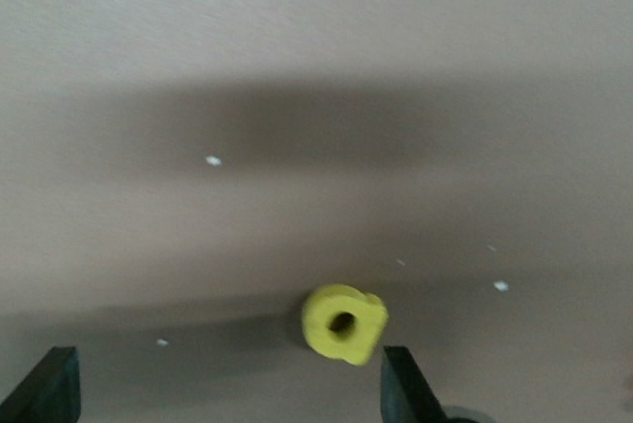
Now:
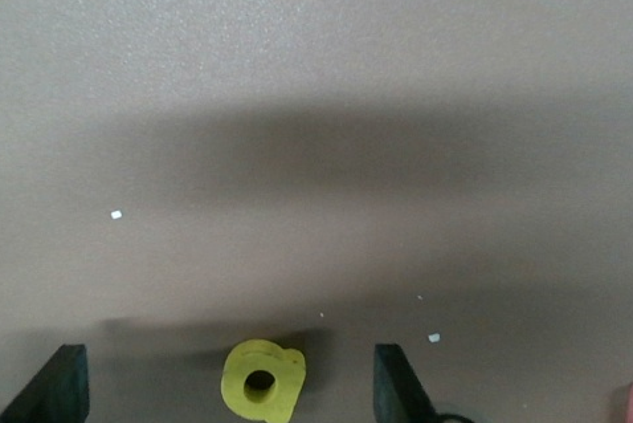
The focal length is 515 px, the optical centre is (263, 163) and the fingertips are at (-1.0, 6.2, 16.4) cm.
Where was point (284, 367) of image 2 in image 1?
[365, 309]
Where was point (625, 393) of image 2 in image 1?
out of view
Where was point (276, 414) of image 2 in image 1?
[353, 353]
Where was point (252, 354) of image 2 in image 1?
[336, 296]
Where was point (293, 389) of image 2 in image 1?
[372, 329]
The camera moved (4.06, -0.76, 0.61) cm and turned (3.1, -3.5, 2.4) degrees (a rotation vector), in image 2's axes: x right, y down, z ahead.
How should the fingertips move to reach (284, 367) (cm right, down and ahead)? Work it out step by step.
In image 1: (365, 309)
Lens distortion: small
Without the rotation = (365, 309) rotated by (-3.1, 3.5, -2.4) degrees = (407, 337)
Parallax in x = 407 − 284 = 123 px
Pixels from centre = 407 − 263 = 144 px
Depth = (focal length × move right − pixels from centre × move ahead) / parallax = (515 × 4.06 − 144 × 0.61) / 123 = (2090.9 − 87.84) / 123 = 2003.06 / 123 = 16.3 cm
Right of the camera = (x − centre x) × depth / focal length = (284 − 263) × 16.3 / 515 = 0.7 cm
Down from the camera = (y − centre y) × depth / focal length = (367 − 163) × 16.3 / 515 = 6.5 cm
From the fingertips = (right, down, depth) − fingertips = (0.7, 6.5, 16.3) − (-1.0, 6.2, 16.4) = (1.7, 0.3, -0.1) cm
Is that point where the fingertips would close? yes
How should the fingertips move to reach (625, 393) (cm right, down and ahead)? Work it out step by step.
In image 1: out of view, so can't triangulate
Depth by eye ≈ 16.7 cm
Right of the camera ≈ 11.9 cm
Down from the camera ≈ 7.5 cm
From the fingertips = (right, down, depth) − fingertips = (11.9, 7.5, 16.7) − (-1.0, 6.2, 16.4) = (12.9, 1.3, 0.3) cm
Is that point where the fingertips would close? no
